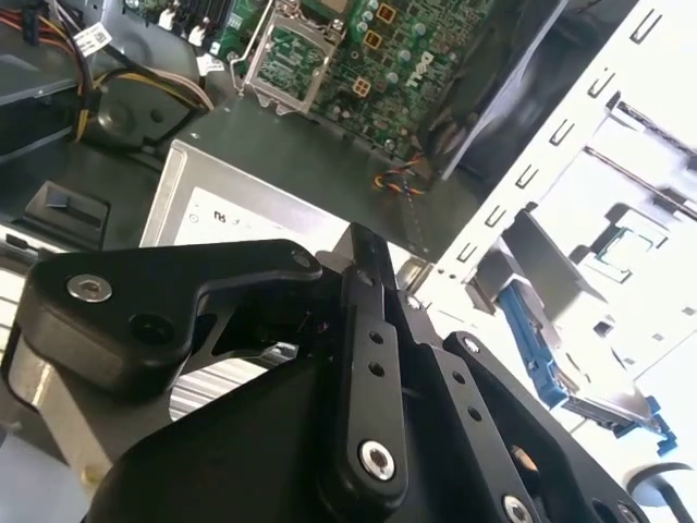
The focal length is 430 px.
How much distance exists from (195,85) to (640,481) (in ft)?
7.843

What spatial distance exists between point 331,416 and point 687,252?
1.536ft

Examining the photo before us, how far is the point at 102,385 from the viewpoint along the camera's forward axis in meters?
0.065

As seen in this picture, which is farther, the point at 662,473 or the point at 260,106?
the point at 662,473

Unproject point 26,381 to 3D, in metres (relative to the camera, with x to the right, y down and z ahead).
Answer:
(-0.053, 0.020, 0.071)

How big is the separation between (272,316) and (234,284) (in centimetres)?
1.9

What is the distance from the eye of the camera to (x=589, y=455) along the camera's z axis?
88 millimetres

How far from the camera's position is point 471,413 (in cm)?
8.3

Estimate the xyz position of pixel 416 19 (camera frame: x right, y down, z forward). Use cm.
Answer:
(4.8, -16.8, 29.6)

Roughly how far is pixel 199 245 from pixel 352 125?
0.860 ft

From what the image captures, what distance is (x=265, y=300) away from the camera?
10.2 centimetres

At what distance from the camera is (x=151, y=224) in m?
0.221

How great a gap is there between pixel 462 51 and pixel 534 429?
287 millimetres

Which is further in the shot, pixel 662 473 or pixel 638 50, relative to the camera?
pixel 662 473

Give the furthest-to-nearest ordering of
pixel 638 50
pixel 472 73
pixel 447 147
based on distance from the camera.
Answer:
pixel 472 73
pixel 447 147
pixel 638 50

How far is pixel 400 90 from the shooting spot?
0.321m

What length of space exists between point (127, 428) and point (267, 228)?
16.4 centimetres

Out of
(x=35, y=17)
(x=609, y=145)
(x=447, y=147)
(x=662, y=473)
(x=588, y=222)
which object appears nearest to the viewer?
(x=447, y=147)

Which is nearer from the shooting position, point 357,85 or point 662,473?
point 357,85

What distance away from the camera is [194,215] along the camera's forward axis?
0.715ft

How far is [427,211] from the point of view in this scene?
271mm

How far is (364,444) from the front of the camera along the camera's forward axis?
64 mm

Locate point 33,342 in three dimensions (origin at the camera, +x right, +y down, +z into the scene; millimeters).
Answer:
(-49, 13, 67)
